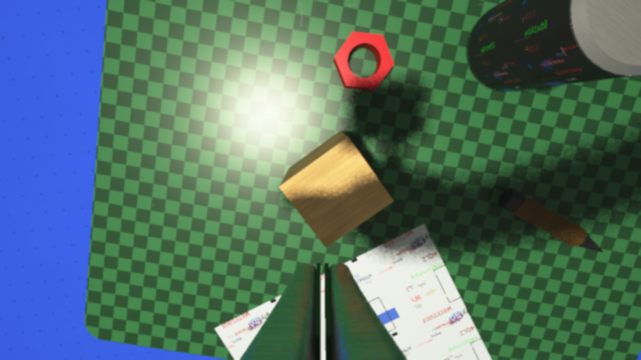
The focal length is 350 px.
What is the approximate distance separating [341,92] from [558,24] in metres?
0.15

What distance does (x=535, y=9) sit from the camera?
0.19m

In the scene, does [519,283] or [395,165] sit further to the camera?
[519,283]

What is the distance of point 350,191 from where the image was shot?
0.22m

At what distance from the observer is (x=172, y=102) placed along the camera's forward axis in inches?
11.14

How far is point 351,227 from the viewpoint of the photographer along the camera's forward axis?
22.2 centimetres

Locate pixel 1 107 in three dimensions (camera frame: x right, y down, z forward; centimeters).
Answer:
(-25.6, -5.8, 28.3)

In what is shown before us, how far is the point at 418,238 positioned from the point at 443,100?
0.12 m

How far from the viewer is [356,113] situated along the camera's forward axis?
286 mm

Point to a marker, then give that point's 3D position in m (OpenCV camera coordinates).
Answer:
(546, 219), at (0.183, 0.032, 0.286)

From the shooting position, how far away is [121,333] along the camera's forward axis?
0.32 metres

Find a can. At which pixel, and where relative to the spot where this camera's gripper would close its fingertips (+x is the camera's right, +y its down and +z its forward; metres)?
(555, 43), offset (0.118, -0.101, 0.072)

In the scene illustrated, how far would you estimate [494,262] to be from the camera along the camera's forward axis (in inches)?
12.24

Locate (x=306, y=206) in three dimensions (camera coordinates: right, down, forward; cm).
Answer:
(-0.8, 1.7, 21.9)

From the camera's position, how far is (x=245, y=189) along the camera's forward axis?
0.30 metres

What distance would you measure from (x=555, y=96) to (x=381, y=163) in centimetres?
15.0

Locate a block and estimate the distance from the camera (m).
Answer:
(335, 189), 0.217 m

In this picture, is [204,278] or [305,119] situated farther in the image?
[204,278]

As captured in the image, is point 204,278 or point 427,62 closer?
point 427,62

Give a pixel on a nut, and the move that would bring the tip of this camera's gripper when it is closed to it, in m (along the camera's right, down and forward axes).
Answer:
(376, 49), offset (0.041, -0.129, 0.154)

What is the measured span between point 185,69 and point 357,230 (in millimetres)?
192
